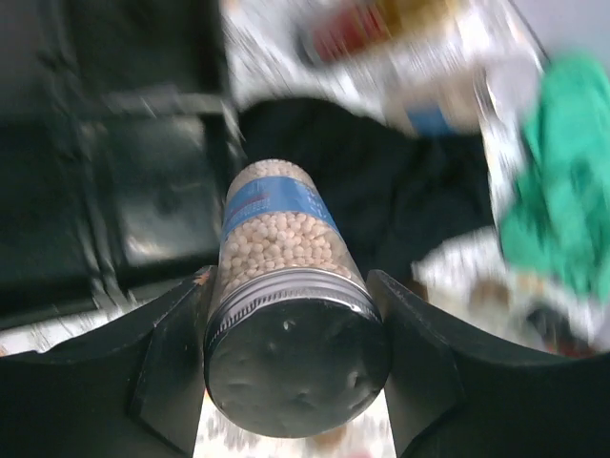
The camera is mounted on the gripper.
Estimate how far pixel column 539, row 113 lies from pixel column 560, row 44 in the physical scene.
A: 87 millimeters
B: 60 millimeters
A
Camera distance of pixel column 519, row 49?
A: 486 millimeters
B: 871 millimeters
A
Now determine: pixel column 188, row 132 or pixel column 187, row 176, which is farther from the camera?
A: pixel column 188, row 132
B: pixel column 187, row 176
B
